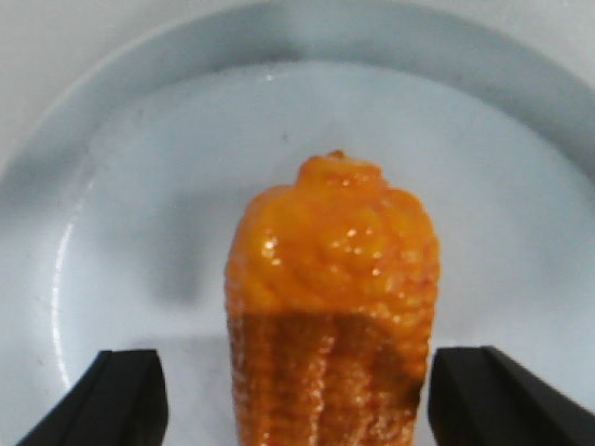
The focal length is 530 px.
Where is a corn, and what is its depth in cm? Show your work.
Location: (333, 269)
Edge pixels: (230, 334), (429, 334)
Size in the image = 429 - 230 = 199 px
Physical size ≈ 4.0 cm
Depth = focal length · physical size / size in the image = 530 · 4.0 / 199 = 10.7 cm
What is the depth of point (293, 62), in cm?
12.9
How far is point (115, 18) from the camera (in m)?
0.133
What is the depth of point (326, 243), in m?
0.098
